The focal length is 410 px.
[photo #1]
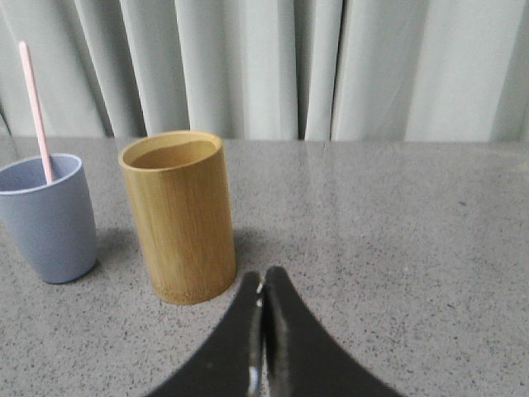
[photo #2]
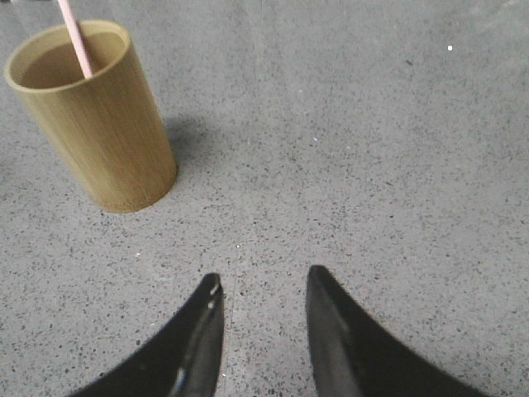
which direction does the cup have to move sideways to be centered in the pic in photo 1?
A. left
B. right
B.

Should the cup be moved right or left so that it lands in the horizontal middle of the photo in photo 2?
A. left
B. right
B.

